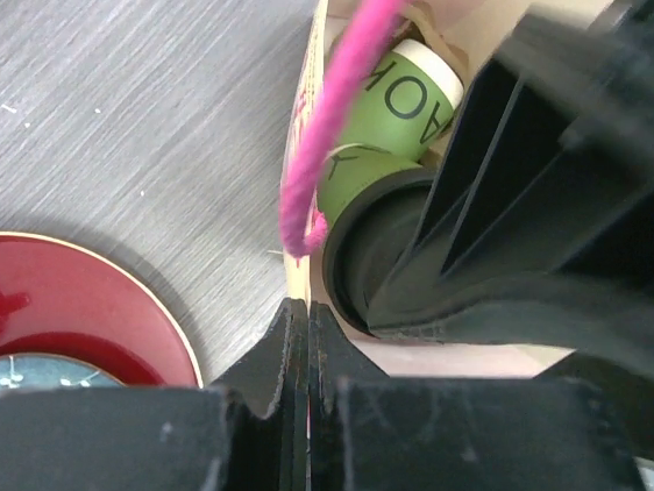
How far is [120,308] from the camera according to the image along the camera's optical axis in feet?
1.228

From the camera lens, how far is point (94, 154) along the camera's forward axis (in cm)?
36.4

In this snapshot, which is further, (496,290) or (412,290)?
(412,290)

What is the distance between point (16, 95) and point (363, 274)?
0.329m

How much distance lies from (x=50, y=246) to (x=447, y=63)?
32.6 centimetres

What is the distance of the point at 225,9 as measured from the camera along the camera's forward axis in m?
0.362

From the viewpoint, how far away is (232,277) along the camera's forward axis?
1.286 feet

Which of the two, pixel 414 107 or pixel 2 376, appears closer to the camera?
pixel 414 107

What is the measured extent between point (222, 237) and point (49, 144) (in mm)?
156

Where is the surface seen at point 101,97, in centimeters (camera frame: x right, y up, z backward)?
(-18.0, 11.8, -35.9)

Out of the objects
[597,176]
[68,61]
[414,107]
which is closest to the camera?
[597,176]

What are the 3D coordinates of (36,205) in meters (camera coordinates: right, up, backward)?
(-0.237, 0.033, -0.364)

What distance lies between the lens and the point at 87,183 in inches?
14.44

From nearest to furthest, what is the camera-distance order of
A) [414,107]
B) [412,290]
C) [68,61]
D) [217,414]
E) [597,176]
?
1. [217,414]
2. [597,176]
3. [412,290]
4. [414,107]
5. [68,61]

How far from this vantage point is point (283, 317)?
12.4 centimetres

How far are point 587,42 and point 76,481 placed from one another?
3.13 inches

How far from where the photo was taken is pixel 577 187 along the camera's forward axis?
0.242 ft

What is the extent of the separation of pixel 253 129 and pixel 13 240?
0.684 ft

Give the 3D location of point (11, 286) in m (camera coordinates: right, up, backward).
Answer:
(-0.258, -0.034, -0.364)

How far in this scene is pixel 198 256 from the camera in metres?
0.386

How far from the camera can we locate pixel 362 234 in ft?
0.668

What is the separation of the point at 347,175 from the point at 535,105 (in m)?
0.150

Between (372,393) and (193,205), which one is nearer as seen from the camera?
(372,393)
